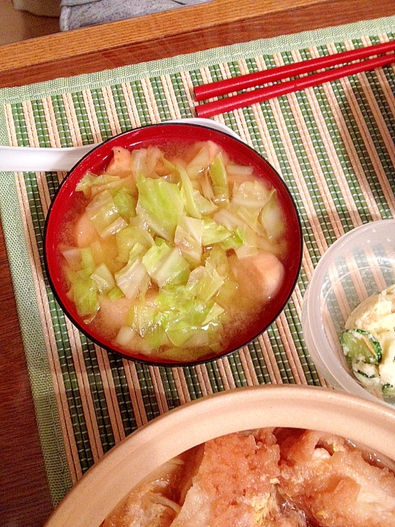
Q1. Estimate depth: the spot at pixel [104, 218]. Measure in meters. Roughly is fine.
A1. around 0.36 m

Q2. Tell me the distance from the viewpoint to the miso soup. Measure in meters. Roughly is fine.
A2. around 0.36 m

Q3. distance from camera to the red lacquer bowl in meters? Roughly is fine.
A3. around 0.37 m

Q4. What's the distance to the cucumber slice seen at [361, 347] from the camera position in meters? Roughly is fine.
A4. around 0.36 m

